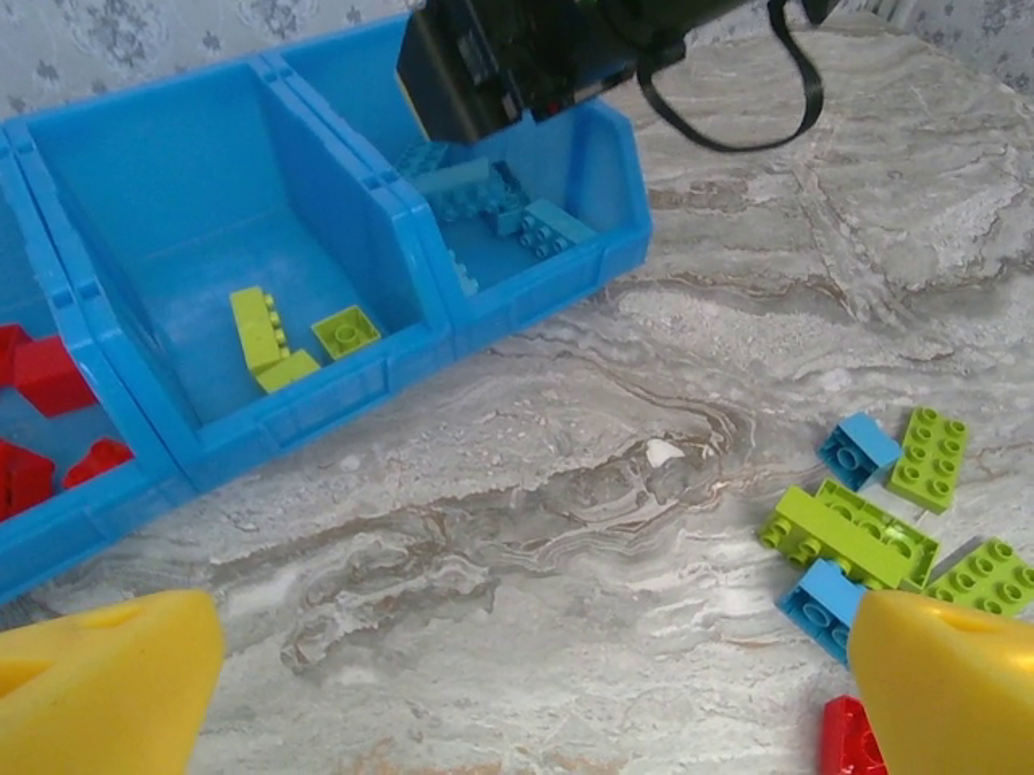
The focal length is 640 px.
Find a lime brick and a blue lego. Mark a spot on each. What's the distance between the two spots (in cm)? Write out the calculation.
Lime brick: at (924, 477), depth ≈ 35.5 cm
Blue lego: at (860, 452), depth ≈ 34.6 cm
Offset in the image plane ≈ 4.5 cm
Depth offset = 35.5 - 34.6 = 0.9 cm
Straight-line distance = √(offset in the image plane² + depth offset²) = √(4.5² + 0.9²) = 4.6 cm
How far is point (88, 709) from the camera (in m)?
0.068
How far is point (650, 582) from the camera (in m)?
0.324
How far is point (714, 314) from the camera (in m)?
0.441
